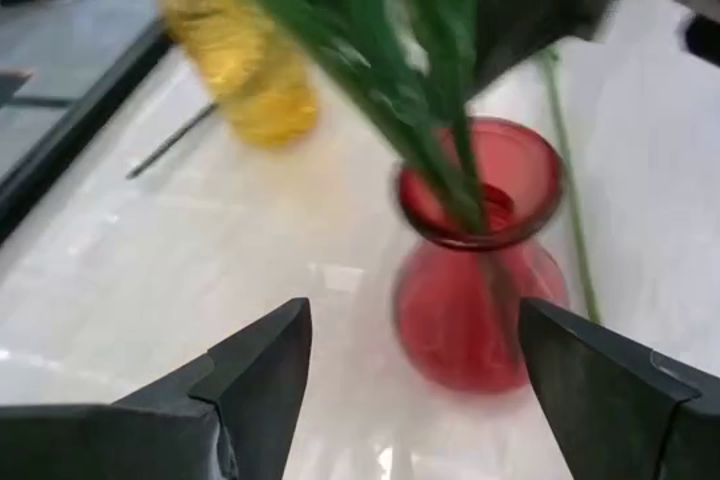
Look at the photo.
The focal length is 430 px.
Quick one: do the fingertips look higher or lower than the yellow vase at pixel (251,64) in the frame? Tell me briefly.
The fingertips are lower in the frame.

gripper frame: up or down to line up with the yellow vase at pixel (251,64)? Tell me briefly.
Go up.

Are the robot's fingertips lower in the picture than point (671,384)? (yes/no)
No.

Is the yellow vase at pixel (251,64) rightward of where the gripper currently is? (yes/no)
no

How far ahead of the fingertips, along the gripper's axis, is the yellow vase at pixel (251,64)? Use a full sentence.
The yellow vase at pixel (251,64) lies ahead of the gripper tips, along the gripper axis, by 6.5 inches.

